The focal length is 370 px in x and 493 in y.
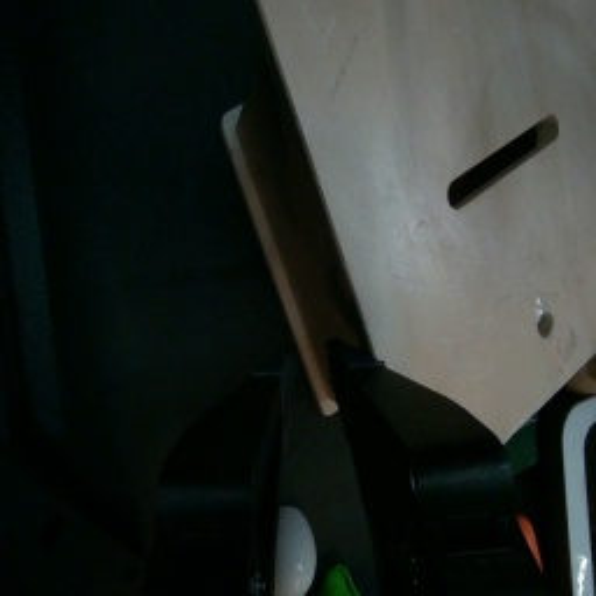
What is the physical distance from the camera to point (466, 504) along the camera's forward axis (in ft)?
0.226

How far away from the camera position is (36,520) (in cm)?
16.9

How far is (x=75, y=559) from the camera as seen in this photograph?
0.571ft

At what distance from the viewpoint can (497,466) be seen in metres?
0.070

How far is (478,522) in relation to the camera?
0.069 meters

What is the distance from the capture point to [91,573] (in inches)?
6.94

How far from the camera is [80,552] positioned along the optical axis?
17.5 cm

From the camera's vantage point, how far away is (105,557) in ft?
0.584

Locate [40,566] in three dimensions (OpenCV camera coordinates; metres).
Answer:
(-0.121, 0.094, 0.170)

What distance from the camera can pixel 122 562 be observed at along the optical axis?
180mm
